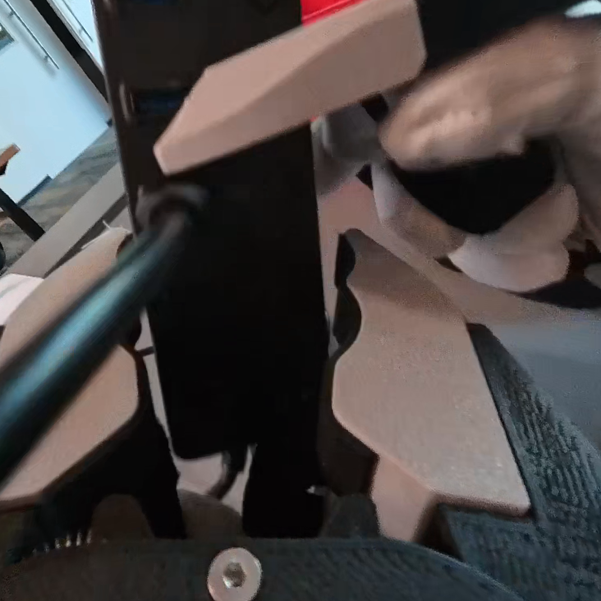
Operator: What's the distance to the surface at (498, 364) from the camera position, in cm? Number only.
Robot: 8.8
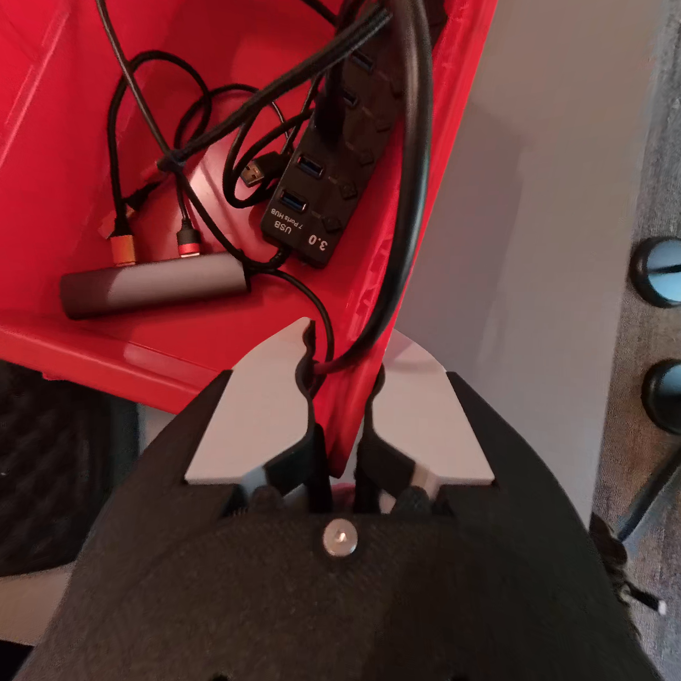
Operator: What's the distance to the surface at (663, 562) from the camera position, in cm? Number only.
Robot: 90.9
